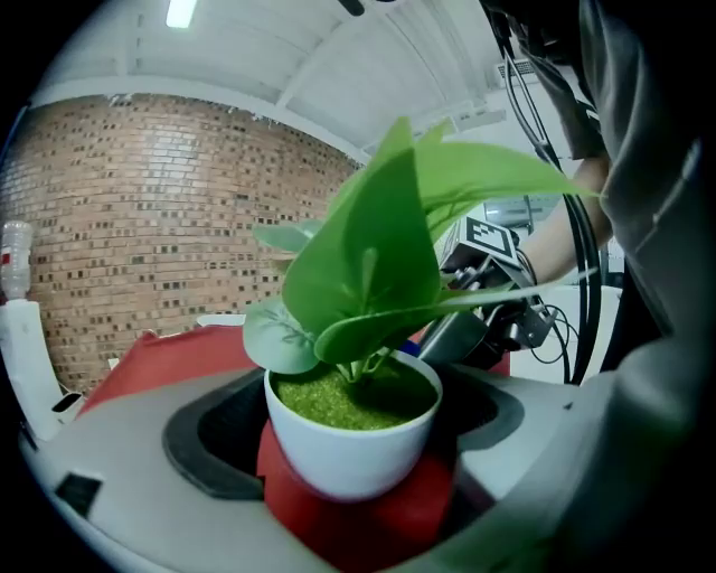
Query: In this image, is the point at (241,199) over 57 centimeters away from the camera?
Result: Yes.
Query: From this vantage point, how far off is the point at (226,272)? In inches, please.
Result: 46.8 inches.
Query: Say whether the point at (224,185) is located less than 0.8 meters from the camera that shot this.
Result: No.
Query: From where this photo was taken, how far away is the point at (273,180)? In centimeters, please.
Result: 145.4 centimeters.
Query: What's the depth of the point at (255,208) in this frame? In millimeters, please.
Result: 1346 millimeters.
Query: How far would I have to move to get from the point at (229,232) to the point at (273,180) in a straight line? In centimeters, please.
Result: 69.4 centimeters.
